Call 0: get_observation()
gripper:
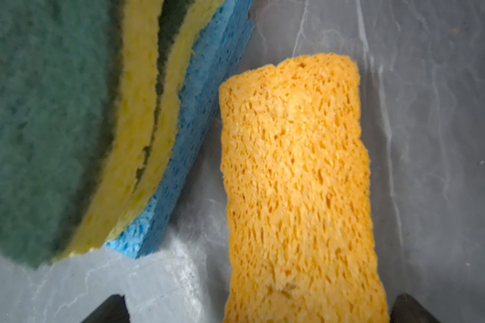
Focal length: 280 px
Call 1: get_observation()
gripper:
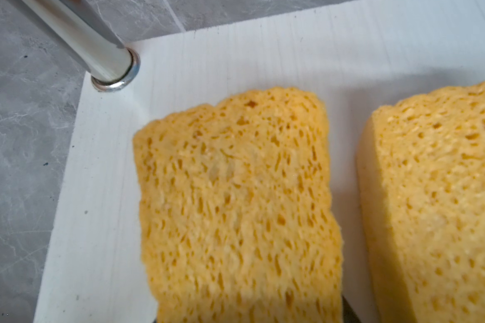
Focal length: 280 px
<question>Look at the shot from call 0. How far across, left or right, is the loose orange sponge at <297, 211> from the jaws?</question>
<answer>0.013 meters to the right</answer>
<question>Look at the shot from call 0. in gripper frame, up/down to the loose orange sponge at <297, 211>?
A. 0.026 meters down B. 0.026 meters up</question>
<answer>B.</answer>
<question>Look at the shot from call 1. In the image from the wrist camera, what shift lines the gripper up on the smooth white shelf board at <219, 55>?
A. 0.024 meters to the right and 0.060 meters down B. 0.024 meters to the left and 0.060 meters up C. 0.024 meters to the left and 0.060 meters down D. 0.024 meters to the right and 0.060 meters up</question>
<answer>B.</answer>
